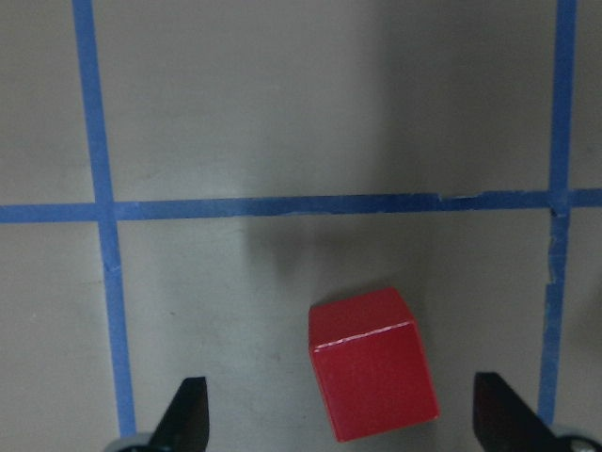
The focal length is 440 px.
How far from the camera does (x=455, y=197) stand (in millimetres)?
224

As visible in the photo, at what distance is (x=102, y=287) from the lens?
0.236m

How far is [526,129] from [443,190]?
0.165 feet

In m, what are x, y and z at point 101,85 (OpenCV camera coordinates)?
(-0.101, -0.071, 0.217)

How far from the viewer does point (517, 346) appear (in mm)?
238

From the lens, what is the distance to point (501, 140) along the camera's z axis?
219 millimetres

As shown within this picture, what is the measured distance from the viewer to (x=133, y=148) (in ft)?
0.730

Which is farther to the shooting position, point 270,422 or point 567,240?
point 270,422

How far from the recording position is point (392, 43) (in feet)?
0.697

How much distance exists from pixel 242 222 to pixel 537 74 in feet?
0.540

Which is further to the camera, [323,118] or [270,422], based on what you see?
[270,422]

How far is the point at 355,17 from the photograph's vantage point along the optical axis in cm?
21.1

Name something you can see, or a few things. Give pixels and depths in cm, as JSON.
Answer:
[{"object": "red block", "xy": [372, 377], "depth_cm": 19.2}]

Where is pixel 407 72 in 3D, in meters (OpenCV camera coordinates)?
(0.051, -0.076, 0.214)

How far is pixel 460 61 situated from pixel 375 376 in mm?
155

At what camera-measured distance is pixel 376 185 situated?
0.735ft

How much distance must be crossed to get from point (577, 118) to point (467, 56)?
63 mm
